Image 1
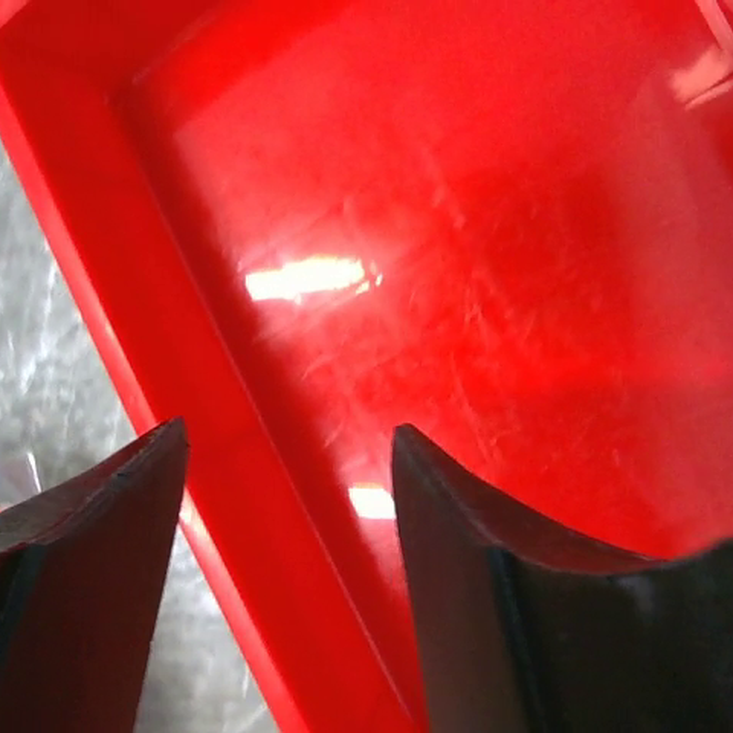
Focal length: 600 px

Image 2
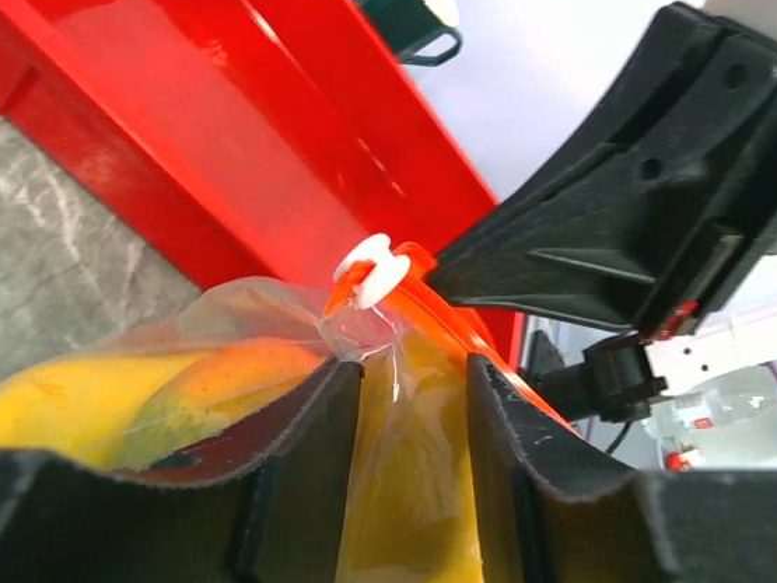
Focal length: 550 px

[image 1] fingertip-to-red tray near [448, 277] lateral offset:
right: 7.0 cm
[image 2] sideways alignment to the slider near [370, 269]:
left: 1.3 cm
